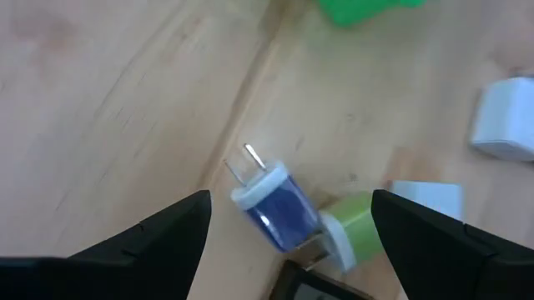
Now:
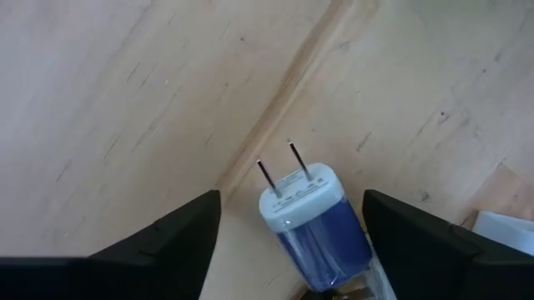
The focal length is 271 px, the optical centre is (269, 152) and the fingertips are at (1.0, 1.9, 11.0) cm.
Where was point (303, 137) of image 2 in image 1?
[256, 141]
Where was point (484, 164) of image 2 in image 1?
[385, 147]
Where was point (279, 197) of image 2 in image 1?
[245, 186]
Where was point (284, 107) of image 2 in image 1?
[239, 122]
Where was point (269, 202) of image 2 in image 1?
[239, 189]
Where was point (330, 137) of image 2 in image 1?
[276, 140]
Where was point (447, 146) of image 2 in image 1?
[357, 138]
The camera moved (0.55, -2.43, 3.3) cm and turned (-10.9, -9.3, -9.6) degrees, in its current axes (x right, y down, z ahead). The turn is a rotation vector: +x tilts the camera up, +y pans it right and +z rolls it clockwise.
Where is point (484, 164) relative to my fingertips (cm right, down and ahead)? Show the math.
Same point in image 1: (385, 147)
Lens distortion: small
Without the rotation = (385, 147) rotated by (10.9, 9.3, 9.6) degrees = (447, 118)
Parallax in y = 118 - 164 = -46 px
Pixels from centre = 118 - 152 = -34 px
Depth = (focal length * move down - pixels from centre * move ahead) / parallax = (271 * (-2.43) - (-34) * 3.3) / (-46) = (-658.53 - (-112.2)) / (-46) = -546.33 / (-46) = 11.9 cm
Right of the camera ~ 9.6 cm
Down from the camera ~ 0.5 cm
From the fingertips = (right, down, depth) - fingertips = (9.6, 0.5, 11.9) - (1.0, 1.9, 11.0) = (8.6, -1.4, 0.9) cm
Would the fingertips close on that exact spot? no
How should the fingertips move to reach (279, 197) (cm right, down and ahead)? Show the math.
Same point in image 1: (245, 186)
Lens distortion: small
Without the rotation = (245, 186) rotated by (10.9, 9.3, 9.6) degrees = (288, 134)
Parallax in y = 134 - 197 = -63 px
Pixels from centre = 134 - 152 = -18 px
Depth = (focal length * move down - pixels from centre * move ahead) / parallax = (271 * (-2.43) - (-18) * 3.3) / (-63) = (-658.53 - (-59.4)) / (-63) = -599.13 / (-63) = 9.5 cm
Right of the camera = (x - centre x) * depth / focal length = (279 - 269) * 9.5 / 271 = 0.4 cm
Down from the camera = (y - centre y) * depth / focal length = (197 - 152) * 9.5 / 271 = 1.6 cm
From the fingertips = (right, down, depth) - fingertips = (0.4, 1.6, 9.5) - (1.0, 1.9, 11.0) = (-0.6, -0.3, -1.5) cm
Would the fingertips close on that exact spot? yes
